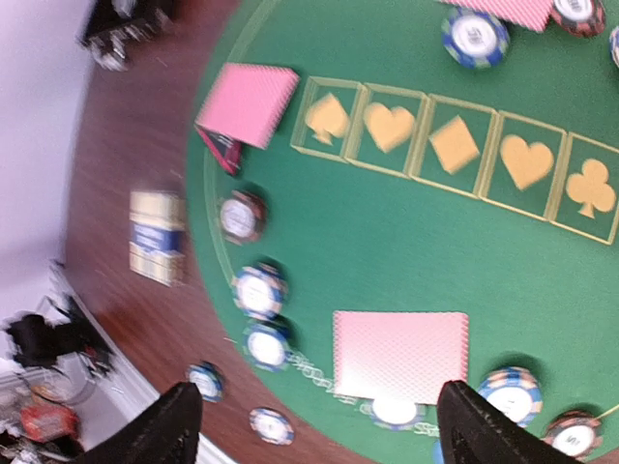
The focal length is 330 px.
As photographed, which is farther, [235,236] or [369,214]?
[235,236]

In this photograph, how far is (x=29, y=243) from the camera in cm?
50.4

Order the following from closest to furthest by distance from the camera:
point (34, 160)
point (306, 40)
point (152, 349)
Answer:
point (306, 40) < point (152, 349) < point (34, 160)

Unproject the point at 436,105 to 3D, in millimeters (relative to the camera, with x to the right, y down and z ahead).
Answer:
(77, -78, 187)

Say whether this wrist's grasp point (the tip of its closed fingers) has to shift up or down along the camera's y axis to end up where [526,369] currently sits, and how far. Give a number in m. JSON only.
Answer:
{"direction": "down", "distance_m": 0.031}

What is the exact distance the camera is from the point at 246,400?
0.282 metres

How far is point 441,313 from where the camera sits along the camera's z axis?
0.626 feet

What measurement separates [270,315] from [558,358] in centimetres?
20.4

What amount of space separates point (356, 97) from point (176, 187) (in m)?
0.205

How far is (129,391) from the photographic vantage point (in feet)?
1.343

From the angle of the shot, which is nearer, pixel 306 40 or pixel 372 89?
pixel 372 89

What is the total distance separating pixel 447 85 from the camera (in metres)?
0.182

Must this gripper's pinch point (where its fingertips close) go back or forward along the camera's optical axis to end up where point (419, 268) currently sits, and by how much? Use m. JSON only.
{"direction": "forward", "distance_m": 0.106}

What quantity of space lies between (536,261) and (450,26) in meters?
0.152

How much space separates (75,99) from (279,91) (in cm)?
53.2

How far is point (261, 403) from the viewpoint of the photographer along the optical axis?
10.74 inches

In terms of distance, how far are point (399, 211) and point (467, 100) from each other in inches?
3.29

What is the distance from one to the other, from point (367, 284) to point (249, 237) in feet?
0.315

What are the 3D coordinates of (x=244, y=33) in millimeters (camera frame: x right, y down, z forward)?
(-65, -183, 264)

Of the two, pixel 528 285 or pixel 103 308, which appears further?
pixel 103 308

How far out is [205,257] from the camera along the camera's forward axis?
294 mm

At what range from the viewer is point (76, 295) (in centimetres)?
50.0

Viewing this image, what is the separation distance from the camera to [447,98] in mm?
183

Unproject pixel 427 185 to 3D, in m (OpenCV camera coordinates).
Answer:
(0.070, -0.028, 0.193)

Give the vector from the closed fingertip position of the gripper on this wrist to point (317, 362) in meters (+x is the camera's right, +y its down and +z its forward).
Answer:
(0.001, 0.047, 0.145)

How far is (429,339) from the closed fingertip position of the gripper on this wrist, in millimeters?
126

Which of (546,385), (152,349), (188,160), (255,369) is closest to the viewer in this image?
(546,385)
